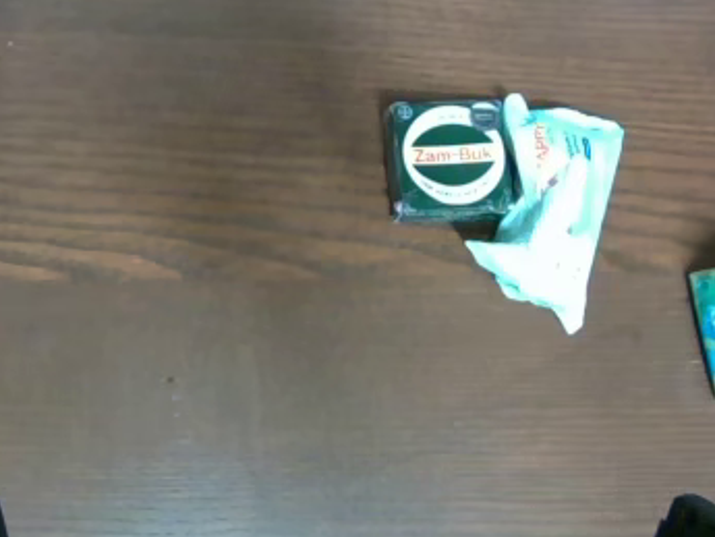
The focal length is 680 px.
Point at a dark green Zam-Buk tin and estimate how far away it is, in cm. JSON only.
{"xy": [452, 179], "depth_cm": 36.0}
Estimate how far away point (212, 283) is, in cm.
36.5
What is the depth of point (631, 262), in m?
0.389
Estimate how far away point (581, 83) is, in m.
0.405
